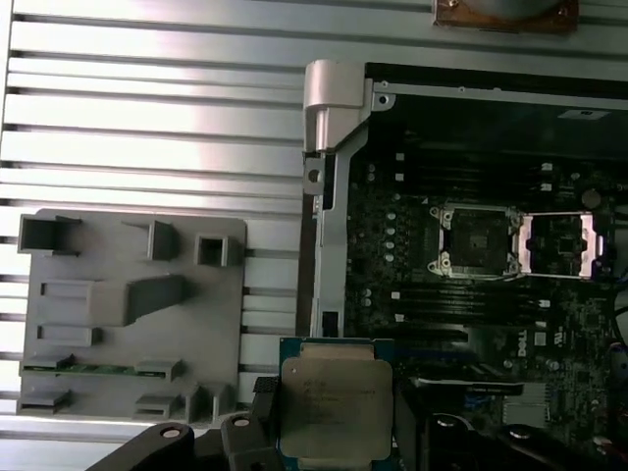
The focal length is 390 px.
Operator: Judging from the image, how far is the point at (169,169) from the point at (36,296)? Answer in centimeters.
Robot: About 18.7 cm
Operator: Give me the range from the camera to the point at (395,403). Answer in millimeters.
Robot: About 146 mm
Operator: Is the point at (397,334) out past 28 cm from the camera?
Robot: Yes
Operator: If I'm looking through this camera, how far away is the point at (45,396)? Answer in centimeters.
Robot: About 37.4 cm
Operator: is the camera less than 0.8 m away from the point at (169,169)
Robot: Yes
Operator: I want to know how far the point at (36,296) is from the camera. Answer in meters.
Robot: About 0.393 m
